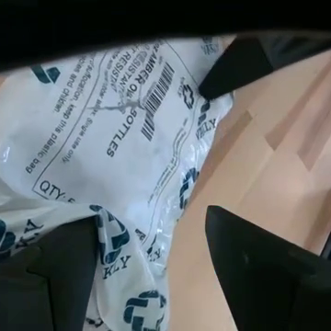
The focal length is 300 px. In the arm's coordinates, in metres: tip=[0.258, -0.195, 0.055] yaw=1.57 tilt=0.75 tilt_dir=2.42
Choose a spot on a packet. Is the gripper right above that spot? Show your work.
Packet: pixel (126, 248)
Spot straight below the gripper: (135, 221)
Gap right in the picture ~ -0.007 m
Gap up in the picture ~ -0.011 m
Picture right, in the arm's axes = (cos(yaw), sin(yaw)) = (cos(1.57), sin(1.57)) = (0.001, 1.000)
Picture up, in the arm's axes = (-sin(yaw), cos(yaw)) = (-1.000, 0.001)
Move = gap right * picture right + gap up * picture up = -0.007 * (0.001, 1.000) + (-0.011) * (-1.000, 0.001) = (0.011, -0.007) m
Goal = tip + move = (0.258, -0.195) + (0.011, -0.007) = (0.269, -0.202) m
Length of the move = sqrt(0.011**2 + (-0.007)**2) = 0.013 m
Lined up (within 0.02 m)? 0.013 < 0.02, so yes
